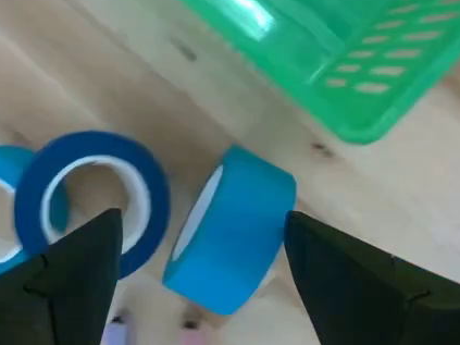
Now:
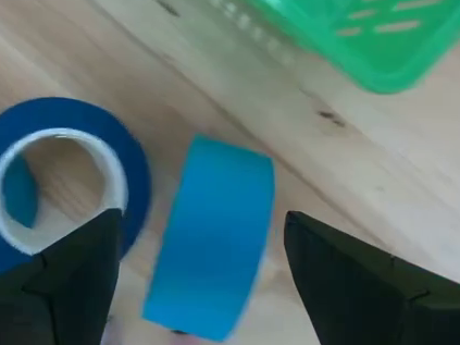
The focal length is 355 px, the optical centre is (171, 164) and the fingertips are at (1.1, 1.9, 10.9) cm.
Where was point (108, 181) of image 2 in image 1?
[133, 199]
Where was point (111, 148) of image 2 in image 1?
[138, 172]
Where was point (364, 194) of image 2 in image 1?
[351, 215]
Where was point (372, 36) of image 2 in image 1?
[352, 93]
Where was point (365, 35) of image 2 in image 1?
[347, 91]
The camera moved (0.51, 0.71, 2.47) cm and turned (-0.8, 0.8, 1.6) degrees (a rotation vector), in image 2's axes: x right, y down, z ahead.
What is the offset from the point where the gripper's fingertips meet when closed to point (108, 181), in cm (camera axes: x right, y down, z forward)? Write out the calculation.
In image 1: (133, 199)
Lens distortion: small
With the camera's turn undone = (133, 199) rotated by (0.8, -0.8, -1.6) degrees = (129, 195)
Parallax in x = 129 - 108 = 21 px
Pixels from centre = 129 - 171 = -42 px
Depth = (focal length * move right - pixels from centre * move ahead) / parallax = (355 * 0.51 - (-42) * 2.47) / 21 = (181.05 - (-103.74)) / 21 = 284.79 / 21 = 13.6 cm
Right of the camera = (x - centre x) * depth / focal length = (108 - 171) * 13.6 / 355 = -2.4 cm
Down from the camera = (y - centre y) * depth / focal length = (181 - 164) * 13.6 / 355 = 0.7 cm
Offset = (right, down, depth) - fingertips = (-2.4, 0.7, 13.6) - (1.1, 1.9, 10.9) = (-3.5, -1.2, 2.7) cm
If I closed now, would that point be between the fingertips? no
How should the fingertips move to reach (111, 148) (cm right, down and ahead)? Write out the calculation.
In image 1: (138, 172)
Lens distortion: small
With the camera's turn undone = (138, 172) rotated by (0.8, -0.8, -1.6) degrees = (133, 168)
Parallax in x = 133 - 111 = 22 px
Pixels from centre = 133 - 171 = -38 px
Depth = (focal length * move right - pixels from centre * move ahead) / parallax = (355 * 0.51 - (-38) * 2.47) / 22 = (181.05 - (-93.86)) / 22 = 274.91 / 22 = 12.5 cm
Right of the camera = (x - centre x) * depth / focal length = (111 - 171) * 12.5 / 355 = -2.1 cm
Down from the camera = (y - centre y) * depth / focal length = (148 - 164) * 12.5 / 355 = -0.6 cm
Offset = (right, down, depth) - fingertips = (-2.1, -0.6, 12.5) - (1.1, 1.9, 10.9) = (-3.2, -2.5, 1.6) cm
If I closed now, would that point be between the fingertips? no
